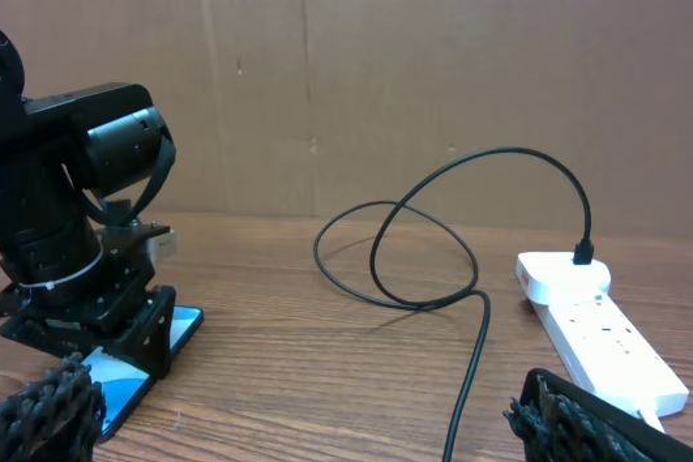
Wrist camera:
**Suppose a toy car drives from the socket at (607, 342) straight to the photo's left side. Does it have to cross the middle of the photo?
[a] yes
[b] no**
[a] yes

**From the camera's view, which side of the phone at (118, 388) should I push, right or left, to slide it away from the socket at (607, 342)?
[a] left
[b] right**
[b] right

